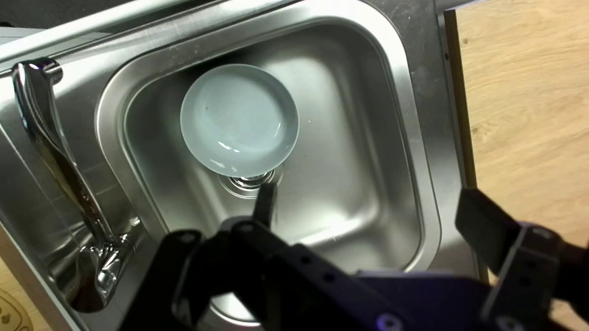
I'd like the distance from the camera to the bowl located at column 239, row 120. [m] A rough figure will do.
Roughly 0.56 metres.
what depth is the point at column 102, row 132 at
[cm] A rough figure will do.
Maybe 46 centimetres.
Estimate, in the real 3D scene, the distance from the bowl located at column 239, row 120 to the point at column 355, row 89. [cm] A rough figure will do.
roughly 20 centimetres
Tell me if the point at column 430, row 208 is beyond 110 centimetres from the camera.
no
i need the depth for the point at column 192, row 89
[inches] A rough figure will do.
About 20 inches.
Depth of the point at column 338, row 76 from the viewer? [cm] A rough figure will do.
Around 57 centimetres.
